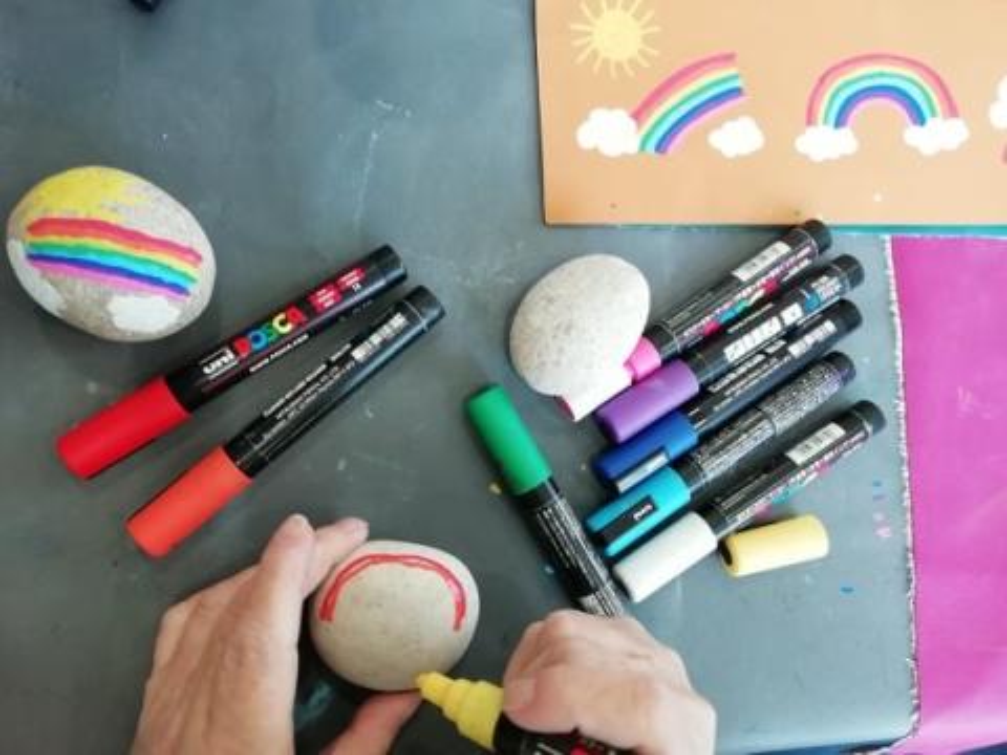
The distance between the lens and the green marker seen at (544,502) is 52 centimeters.
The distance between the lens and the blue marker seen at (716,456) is 54 centimeters.
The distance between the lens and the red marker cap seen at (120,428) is 50 centimeters.
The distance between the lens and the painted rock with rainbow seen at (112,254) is 47 centimeters.
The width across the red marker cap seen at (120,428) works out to 2 centimeters.
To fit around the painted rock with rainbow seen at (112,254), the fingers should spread 7 centimeters.
